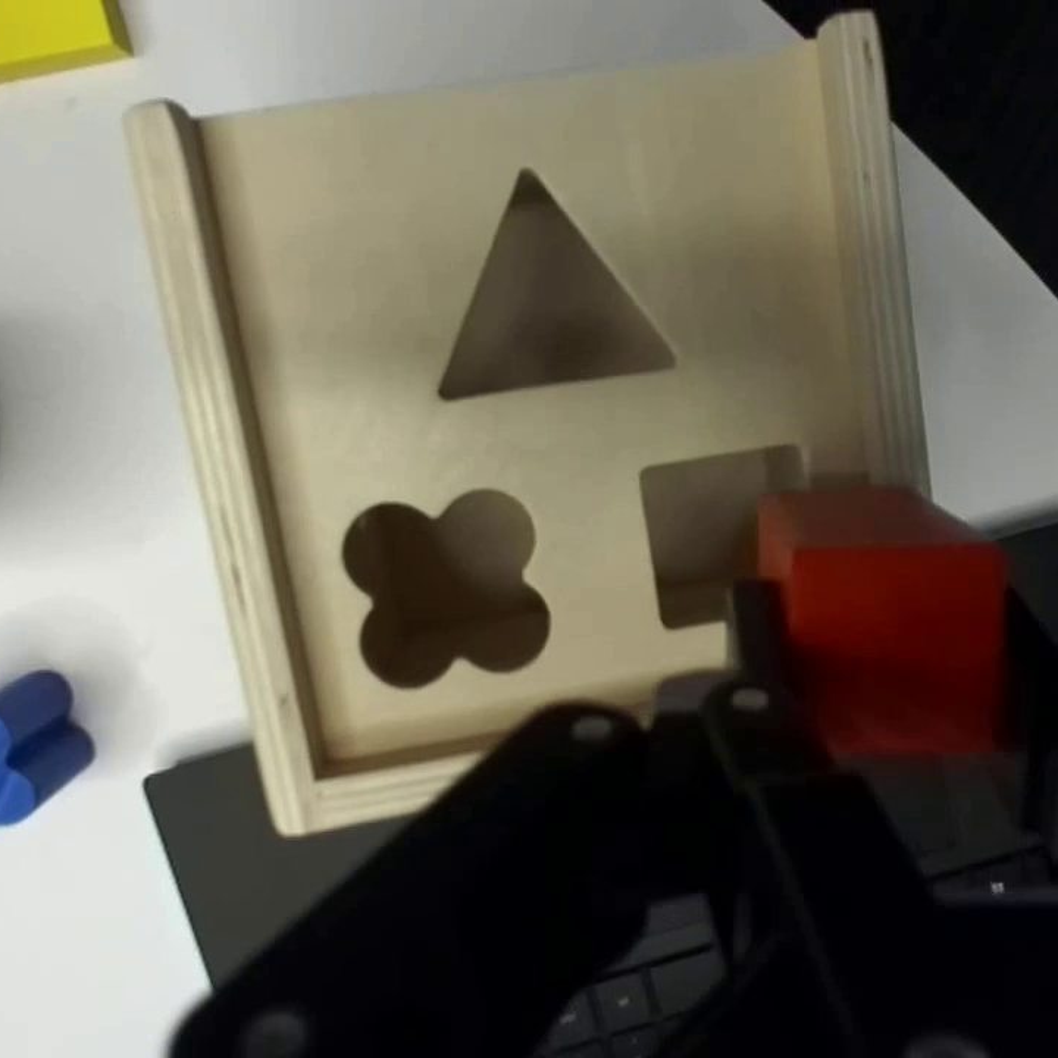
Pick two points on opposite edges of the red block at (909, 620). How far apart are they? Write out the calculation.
True size ≈ 3.1 cm
Edge pixels: (784, 623), (1006, 619)
Size in pixels = sqrt((1006 - 784)^2 + (623 - 619)^2) = 222 px
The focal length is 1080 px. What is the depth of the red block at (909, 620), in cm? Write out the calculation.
Depth = focal length * true size / size in pixels = 1080 * 3.1 / 222 = 15.1 cm
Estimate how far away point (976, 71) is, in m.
1.17
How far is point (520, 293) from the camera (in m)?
0.21
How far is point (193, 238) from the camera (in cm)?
19.4
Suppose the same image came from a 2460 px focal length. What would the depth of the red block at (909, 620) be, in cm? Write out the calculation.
Depth = focal length * true size / size in pixels = 2460 * 3.1 / 222 = 34.4 cm
